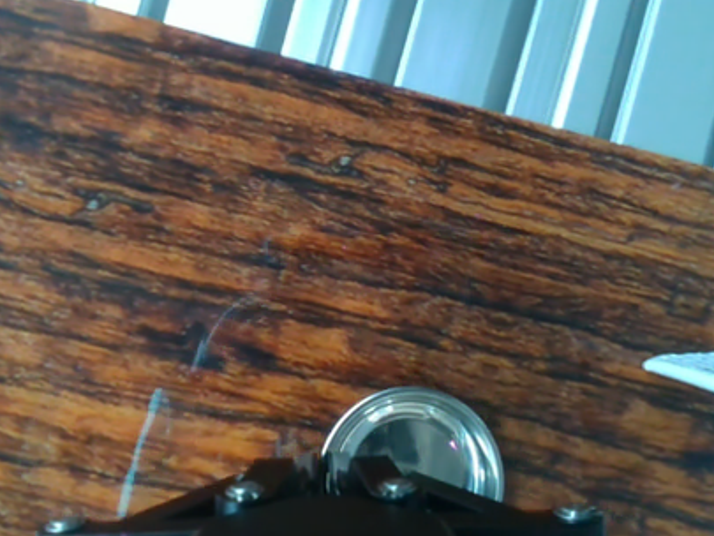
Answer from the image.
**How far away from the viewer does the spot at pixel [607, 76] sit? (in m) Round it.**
0.28 m.

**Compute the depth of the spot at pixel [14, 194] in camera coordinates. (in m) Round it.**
0.26 m.

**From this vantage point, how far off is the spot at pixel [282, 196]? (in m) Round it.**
0.27 m.

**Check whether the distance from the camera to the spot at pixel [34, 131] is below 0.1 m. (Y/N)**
N.

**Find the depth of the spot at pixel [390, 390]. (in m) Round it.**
0.25 m.

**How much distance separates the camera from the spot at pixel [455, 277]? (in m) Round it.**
0.28 m.

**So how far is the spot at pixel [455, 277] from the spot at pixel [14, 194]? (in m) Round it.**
0.15 m.

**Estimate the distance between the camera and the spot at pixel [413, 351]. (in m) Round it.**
0.28 m.

